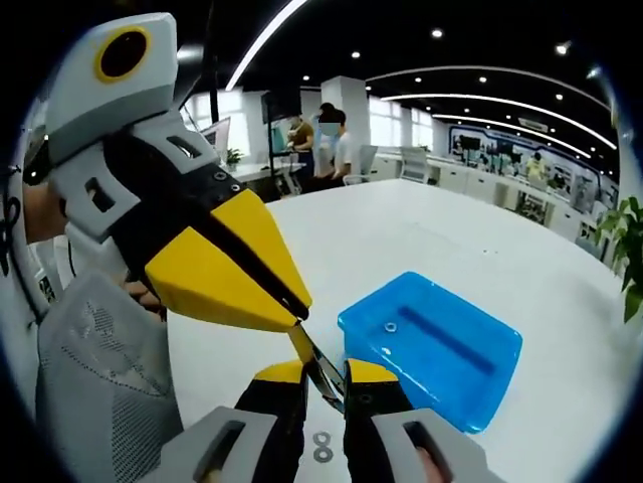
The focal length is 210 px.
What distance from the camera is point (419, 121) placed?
457.3 cm

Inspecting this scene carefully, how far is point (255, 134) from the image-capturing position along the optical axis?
348.4cm

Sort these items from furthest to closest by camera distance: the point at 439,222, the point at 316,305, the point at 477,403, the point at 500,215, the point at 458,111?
1. the point at 458,111
2. the point at 500,215
3. the point at 439,222
4. the point at 316,305
5. the point at 477,403

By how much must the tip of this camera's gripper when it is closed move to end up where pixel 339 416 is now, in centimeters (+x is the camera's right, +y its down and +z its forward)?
(0.9, 8.2, 2.4)

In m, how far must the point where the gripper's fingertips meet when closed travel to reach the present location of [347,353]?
0.095

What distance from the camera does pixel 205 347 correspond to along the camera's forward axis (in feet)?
0.713

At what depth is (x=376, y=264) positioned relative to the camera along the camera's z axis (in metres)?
0.363

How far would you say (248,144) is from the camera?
3.505m

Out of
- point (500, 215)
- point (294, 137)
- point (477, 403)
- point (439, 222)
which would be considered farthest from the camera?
point (294, 137)

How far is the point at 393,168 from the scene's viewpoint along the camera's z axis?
106.13 inches

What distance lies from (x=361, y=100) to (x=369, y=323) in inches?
165.09

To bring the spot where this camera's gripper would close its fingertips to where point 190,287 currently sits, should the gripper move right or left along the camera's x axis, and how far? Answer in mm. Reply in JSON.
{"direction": "left", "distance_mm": 45}

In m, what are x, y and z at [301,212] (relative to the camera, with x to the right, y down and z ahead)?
(-0.068, -0.126, 0.627)

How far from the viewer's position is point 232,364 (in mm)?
199

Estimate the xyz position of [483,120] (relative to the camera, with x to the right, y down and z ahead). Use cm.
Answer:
(415.1, -350.9, 350.7)

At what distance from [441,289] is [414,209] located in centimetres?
46.3

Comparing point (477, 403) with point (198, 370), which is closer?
point (477, 403)

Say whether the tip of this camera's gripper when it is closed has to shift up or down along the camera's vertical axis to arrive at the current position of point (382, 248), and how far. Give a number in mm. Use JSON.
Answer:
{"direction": "up", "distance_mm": 75}

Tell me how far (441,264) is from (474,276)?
0.226ft

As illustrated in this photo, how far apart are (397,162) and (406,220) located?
251.0 cm

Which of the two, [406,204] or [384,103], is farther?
[384,103]

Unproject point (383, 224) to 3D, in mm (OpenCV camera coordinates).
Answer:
(147, -75, 516)

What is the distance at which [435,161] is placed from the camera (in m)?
2.450

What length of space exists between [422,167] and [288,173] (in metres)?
1.654

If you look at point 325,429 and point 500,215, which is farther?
point 500,215

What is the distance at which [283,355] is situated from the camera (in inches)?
8.39

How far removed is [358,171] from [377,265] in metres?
1.930
